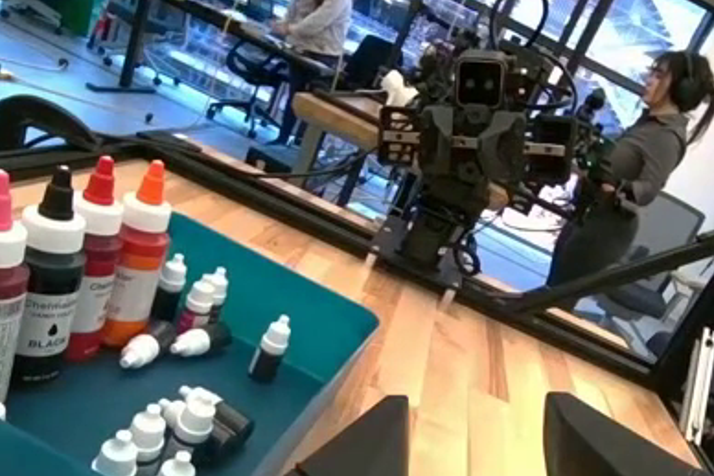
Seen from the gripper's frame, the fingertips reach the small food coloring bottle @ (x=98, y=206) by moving 7 inches left, 0 inches up and 9 inches forward.
